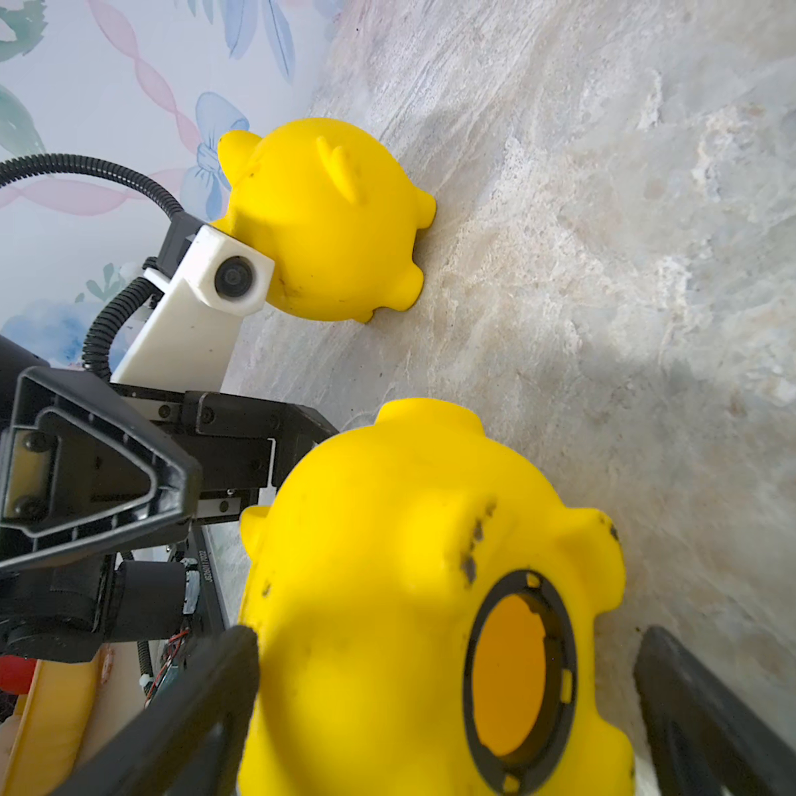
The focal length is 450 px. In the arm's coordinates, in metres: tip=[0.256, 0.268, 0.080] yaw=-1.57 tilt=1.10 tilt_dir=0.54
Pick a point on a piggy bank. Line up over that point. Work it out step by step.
Piggy bank: pixel (328, 205)
Where the gripper would land: (455, 652)
Error right in the picture ≈ -0.087 m
Error up in the picture ≈ 0.178 m
Picture right, in the arm's axes = (cos(yaw), sin(yaw)) = (cos(-1.57), sin(-1.57)) = (0.001, -1.000)
Picture up, in the arm's axes = (-sin(yaw), cos(yaw)) = (1.000, 0.001)
Move = error right · picture right + error up · picture up = -0.087 · (0.001, -1.000) + 0.178 · (1.000, 0.001) = (0.178, 0.087) m
New position = tip + move = (0.256, 0.268) + (0.178, 0.087) = (0.434, 0.355) m
Distance to move = √(0.178² + 0.087²) = 0.198 m
Already lined up (within 0.02 m)? 0.198 ≥ 0.02, so no
